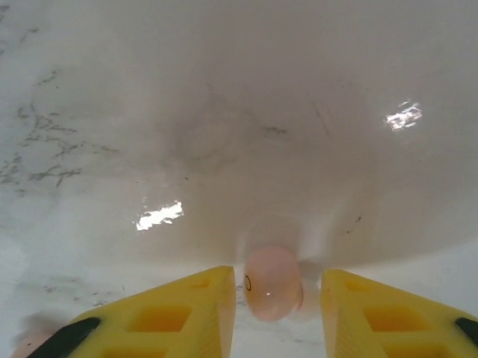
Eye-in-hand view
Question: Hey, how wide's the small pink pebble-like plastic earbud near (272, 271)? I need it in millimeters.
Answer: 15 millimeters

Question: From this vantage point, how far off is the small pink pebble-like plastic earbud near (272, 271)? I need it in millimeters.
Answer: 89 millimeters

